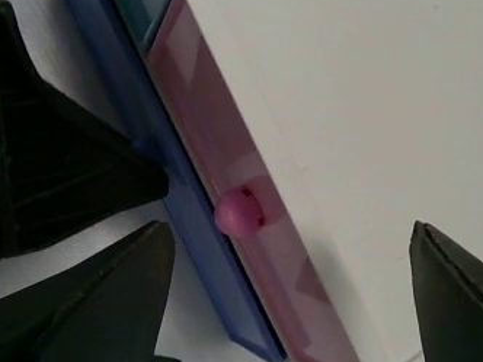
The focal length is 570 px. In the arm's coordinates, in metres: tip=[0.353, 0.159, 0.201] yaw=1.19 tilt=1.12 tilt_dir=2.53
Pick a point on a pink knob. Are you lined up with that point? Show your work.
Pink knob: at (237, 211)
Spot straight below the gripper: (257, 241)
Gap right in the picture ≈ 0.005 m (measured parallel to the ground, though from here the point appears left of the landing spot)
Gap up in the picture ≈ 0.014 m
Picture right, in the arm's axes = (cos(yaw), sin(yaw)) = (cos(1.19), sin(1.19)) = (0.372, 0.928)
Picture up, in the arm's axes = (-sin(yaw), cos(yaw)) = (-0.928, 0.372)
Move = gap right * picture right + gap up * picture up = 0.005 * (0.372, 0.928) + 0.014 * (-0.928, 0.372) = (-0.011, 0.010) m
Goal = tip + move = (0.353, 0.159) + (-0.011, 0.010) = (0.342, 0.169) m
Distance to move = sqrt((-0.011)^2 + 0.010^2) = 0.015 m
Lined up (within 0.02 m)? 0.015 < 0.02, so yes
